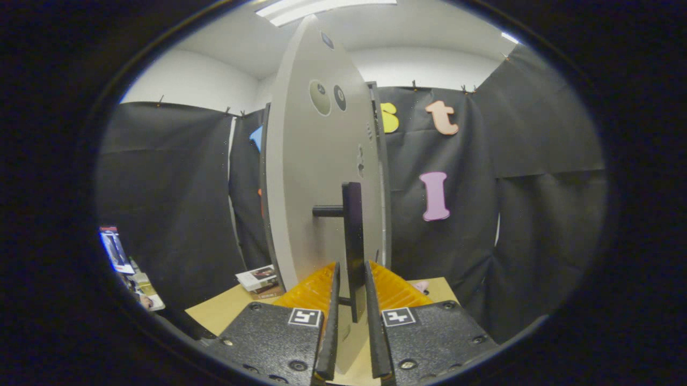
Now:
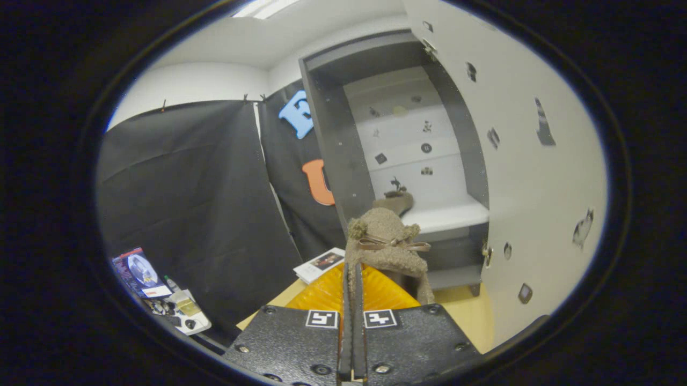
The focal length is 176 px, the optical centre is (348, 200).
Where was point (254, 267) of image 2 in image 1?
[204, 264]
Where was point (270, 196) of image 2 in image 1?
[226, 207]
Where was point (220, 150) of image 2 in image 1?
[196, 160]
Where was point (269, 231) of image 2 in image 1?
[220, 237]
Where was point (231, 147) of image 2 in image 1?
[205, 159]
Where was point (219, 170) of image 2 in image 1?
[191, 177]
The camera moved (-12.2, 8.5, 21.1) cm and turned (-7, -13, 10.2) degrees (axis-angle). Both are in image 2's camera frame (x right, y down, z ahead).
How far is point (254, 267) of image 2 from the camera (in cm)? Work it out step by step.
Same point in image 1: (204, 264)
Lens distortion: too large to triangulate
Depth by eye ≈ 87.5 cm
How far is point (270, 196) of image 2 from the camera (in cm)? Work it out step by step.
Same point in image 1: (226, 207)
Lens distortion: too large to triangulate
Depth by eye ≈ 105.2 cm
